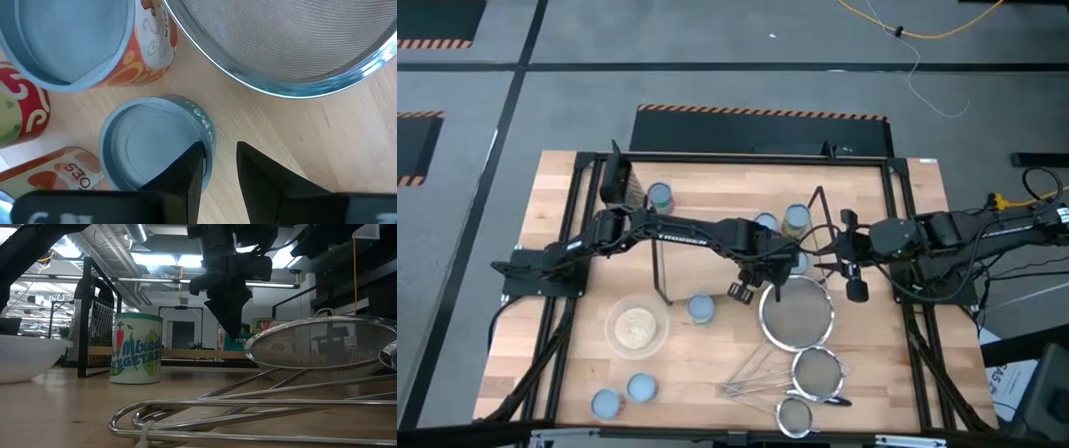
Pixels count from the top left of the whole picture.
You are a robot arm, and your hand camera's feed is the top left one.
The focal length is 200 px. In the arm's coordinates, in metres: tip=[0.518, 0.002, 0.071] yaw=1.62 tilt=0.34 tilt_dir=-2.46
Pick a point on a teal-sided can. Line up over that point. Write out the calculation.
Teal-sided can: at (155, 146)
Where the gripper would land: (223, 141)
Offset right in the picture: about -0.037 m
Offset up in the picture: about 0.000 m
Picture right, in the arm's axes = (cos(yaw), sin(yaw)) = (cos(1.62), sin(1.62)) = (-0.049, 0.999)
Picture up, in the arm's axes = (-sin(yaw), cos(yaw)) = (-0.999, -0.049)
Move = offset right * picture right + offset up * picture up = -0.037 * (-0.049, 0.999) + 0.000 * (-0.999, -0.049) = (0.002, -0.037) m
Target = tip + move = (0.518, 0.002) + (0.002, -0.037) = (0.520, -0.035) m
Length of the move = sqrt(0.002^2 + (-0.037)^2) = 0.037 m
Lined up to begin with (within 0.02 m)? 0.037 >= 0.02, so no
